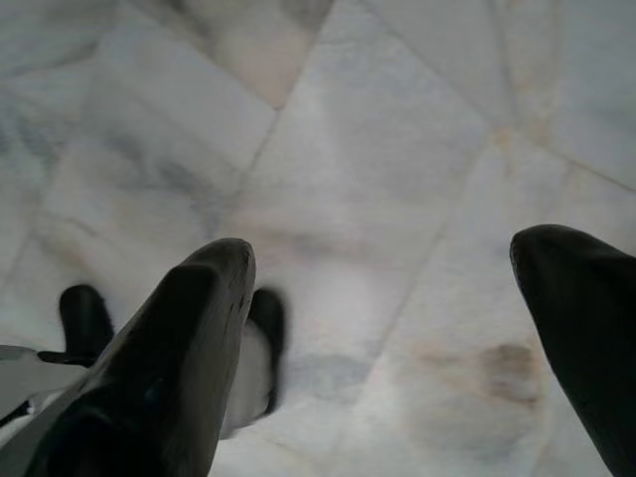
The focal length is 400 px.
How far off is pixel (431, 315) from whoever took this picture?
Roughly 0.647 metres
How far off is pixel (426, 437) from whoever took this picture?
Roughly 0.651 metres
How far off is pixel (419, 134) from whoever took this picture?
Roughly 0.643 metres
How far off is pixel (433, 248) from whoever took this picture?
Roughly 0.645 metres
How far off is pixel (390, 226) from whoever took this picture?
Roughly 0.644 metres
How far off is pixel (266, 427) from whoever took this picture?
Roughly 0.644 metres
